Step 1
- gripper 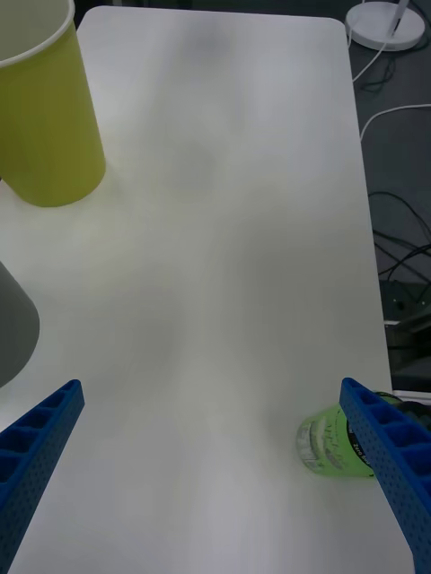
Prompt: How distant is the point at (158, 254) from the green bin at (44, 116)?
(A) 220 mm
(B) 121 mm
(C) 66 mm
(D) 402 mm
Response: (A) 220 mm

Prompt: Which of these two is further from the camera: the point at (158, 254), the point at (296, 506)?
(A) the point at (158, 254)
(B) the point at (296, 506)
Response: (A) the point at (158, 254)

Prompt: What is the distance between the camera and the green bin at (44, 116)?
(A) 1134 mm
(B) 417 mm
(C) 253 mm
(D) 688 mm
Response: (B) 417 mm

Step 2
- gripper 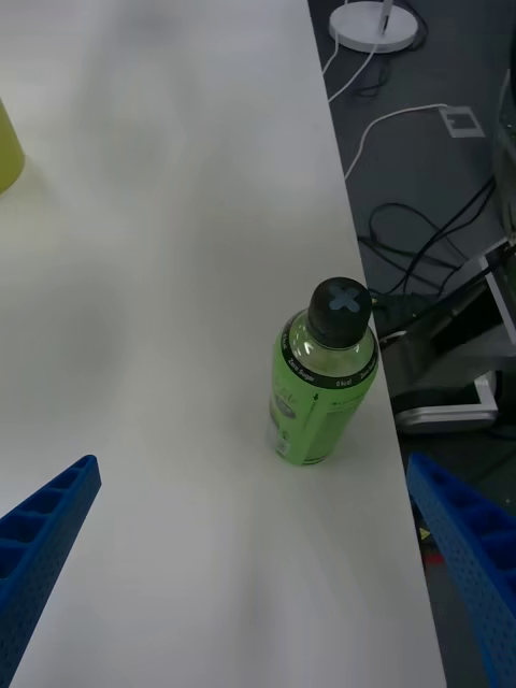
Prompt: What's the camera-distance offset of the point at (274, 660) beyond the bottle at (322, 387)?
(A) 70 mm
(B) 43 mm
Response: (A) 70 mm

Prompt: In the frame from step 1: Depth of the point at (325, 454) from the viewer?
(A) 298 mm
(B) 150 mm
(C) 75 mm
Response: (A) 298 mm

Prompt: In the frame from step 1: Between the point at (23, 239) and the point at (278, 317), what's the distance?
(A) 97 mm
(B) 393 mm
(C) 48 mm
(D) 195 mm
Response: (B) 393 mm

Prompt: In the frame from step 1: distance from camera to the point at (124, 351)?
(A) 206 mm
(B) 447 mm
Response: (B) 447 mm

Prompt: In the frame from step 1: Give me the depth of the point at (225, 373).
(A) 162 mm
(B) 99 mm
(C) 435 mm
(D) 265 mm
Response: (C) 435 mm

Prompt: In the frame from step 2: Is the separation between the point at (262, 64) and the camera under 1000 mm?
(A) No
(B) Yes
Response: (B) Yes

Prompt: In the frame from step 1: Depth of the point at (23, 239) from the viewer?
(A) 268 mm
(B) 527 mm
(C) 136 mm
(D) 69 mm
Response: (B) 527 mm

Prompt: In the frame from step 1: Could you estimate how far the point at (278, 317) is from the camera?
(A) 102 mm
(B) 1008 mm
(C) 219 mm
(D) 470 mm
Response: (D) 470 mm

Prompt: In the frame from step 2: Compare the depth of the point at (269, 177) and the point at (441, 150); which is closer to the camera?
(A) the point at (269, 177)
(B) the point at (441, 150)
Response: (A) the point at (269, 177)

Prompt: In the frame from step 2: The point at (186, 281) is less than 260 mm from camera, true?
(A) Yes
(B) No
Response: (B) No

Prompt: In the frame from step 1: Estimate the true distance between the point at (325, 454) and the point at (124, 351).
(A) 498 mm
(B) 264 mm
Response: (B) 264 mm

